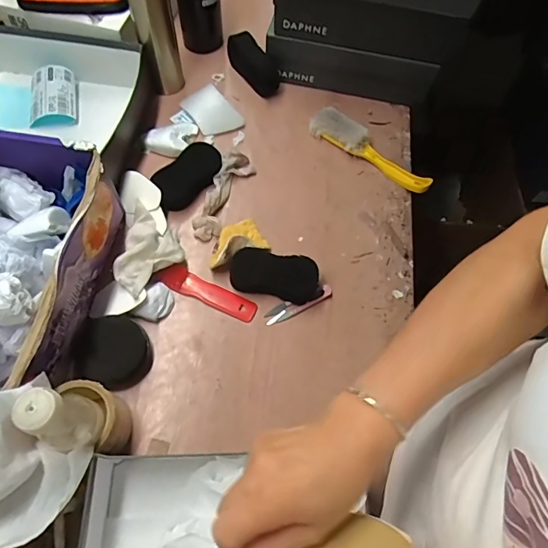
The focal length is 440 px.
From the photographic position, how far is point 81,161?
1.891 feet

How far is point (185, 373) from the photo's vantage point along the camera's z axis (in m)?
0.597

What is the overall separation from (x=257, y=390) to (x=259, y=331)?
0.082 meters

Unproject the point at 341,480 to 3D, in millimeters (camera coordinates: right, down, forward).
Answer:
(45, 139, 298)

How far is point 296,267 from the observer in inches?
25.16

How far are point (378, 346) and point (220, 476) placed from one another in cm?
27.4

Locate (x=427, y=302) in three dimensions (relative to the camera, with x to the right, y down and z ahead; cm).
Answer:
(11.9, 2.2, 34.5)

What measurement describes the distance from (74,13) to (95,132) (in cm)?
18.3

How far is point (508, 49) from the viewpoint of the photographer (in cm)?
86.4

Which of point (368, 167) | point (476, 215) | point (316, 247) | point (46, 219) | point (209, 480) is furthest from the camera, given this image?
point (476, 215)

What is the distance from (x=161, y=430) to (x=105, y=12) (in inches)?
25.28

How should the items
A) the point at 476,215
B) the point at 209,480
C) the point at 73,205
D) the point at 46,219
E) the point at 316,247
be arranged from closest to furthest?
the point at 209,480 → the point at 46,219 → the point at 73,205 → the point at 316,247 → the point at 476,215

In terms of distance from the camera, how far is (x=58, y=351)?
546mm

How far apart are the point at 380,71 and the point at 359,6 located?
12.5cm

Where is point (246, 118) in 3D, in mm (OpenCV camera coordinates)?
(-49, -272, 775)

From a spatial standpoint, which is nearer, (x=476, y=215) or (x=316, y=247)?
(x=316, y=247)

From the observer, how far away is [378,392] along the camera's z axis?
1.048 feet

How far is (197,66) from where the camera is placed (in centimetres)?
85.8

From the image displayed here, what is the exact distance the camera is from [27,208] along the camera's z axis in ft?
1.906

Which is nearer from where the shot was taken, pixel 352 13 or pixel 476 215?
pixel 352 13

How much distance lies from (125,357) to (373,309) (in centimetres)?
34.9

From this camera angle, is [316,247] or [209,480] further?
[316,247]

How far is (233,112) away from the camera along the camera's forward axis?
2.505ft
